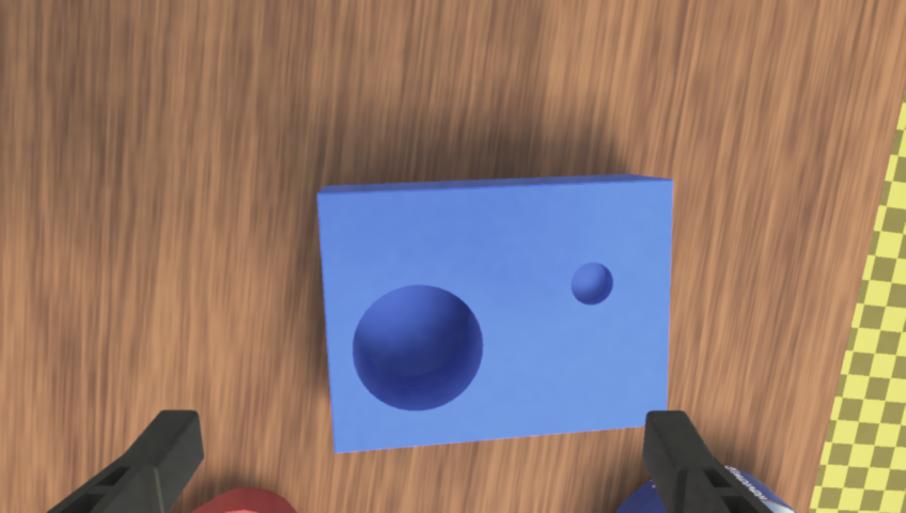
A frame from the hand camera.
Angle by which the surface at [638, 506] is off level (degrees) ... 90
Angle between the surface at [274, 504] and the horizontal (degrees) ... 90
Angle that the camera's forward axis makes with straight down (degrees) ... 12
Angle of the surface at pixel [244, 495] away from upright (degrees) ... 0
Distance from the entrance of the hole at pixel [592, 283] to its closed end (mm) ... 6
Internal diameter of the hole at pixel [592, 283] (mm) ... 14
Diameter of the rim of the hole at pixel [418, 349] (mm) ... 42
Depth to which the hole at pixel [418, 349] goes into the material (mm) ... 33
